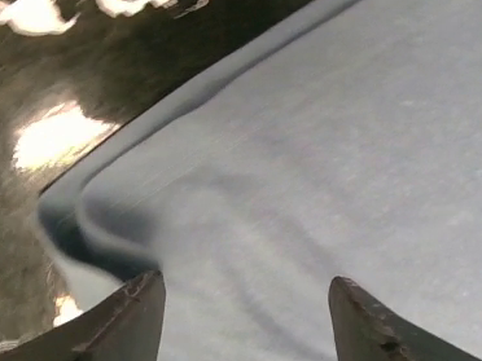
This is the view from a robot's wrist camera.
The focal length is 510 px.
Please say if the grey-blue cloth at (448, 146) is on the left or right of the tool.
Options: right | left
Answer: right
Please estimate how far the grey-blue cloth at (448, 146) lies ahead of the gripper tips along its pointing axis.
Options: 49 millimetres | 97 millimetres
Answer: 97 millimetres
